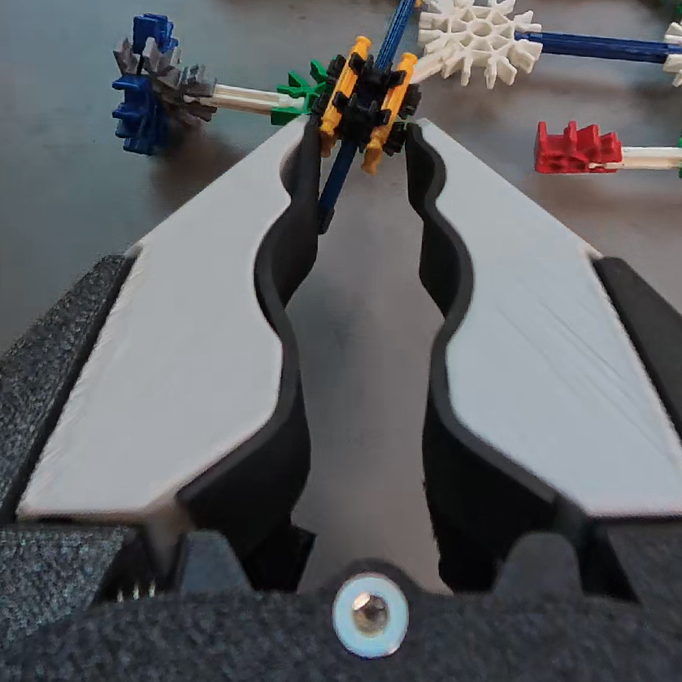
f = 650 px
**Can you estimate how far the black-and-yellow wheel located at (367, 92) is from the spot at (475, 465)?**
around 0.098 m

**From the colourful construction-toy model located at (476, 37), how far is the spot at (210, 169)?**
around 0.087 m

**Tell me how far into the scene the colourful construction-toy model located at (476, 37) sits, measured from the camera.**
around 0.176 m

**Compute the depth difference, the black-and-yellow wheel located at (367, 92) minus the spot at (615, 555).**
around 0.076 m

